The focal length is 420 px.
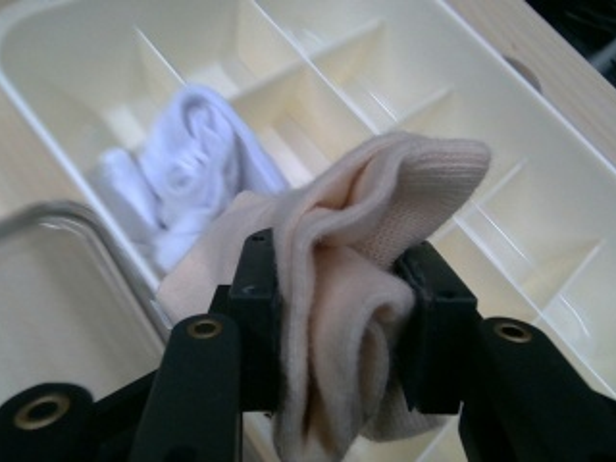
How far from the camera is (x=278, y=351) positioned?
0.249 ft

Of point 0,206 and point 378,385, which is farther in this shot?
point 0,206

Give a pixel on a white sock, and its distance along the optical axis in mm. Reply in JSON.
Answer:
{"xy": [193, 153], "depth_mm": 168}

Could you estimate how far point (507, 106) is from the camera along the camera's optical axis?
220mm

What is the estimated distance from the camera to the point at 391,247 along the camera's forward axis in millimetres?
89

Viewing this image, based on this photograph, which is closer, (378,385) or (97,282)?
(378,385)

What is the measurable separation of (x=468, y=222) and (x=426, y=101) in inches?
3.00

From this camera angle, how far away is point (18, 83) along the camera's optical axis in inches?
6.37

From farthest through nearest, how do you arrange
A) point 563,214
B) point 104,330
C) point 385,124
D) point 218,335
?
1. point 385,124
2. point 563,214
3. point 104,330
4. point 218,335

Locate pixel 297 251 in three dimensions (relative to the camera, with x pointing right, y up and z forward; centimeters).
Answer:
(-0.2, -0.4, 7.9)

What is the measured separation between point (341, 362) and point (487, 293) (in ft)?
0.523

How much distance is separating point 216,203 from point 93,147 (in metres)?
0.113

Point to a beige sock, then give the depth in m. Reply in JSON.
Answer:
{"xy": [366, 239], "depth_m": 0.086}

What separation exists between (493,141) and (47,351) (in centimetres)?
24.9

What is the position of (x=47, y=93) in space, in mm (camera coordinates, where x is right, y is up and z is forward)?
(-118, 62, 183)

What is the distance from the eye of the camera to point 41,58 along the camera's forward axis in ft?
0.561

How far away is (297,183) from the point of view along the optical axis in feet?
0.786

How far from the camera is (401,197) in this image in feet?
0.273

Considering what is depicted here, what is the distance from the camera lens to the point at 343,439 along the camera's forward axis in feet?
0.253
